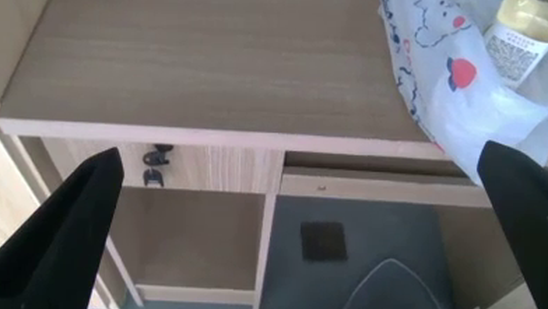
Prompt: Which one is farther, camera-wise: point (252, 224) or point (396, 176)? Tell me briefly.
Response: Of point (252, 224) and point (396, 176), the more distant from the viewpoint is point (252, 224).

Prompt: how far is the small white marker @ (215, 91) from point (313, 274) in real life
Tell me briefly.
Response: I don't see a small white marker.

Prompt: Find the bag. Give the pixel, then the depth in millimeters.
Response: (438, 32), 442 millimetres

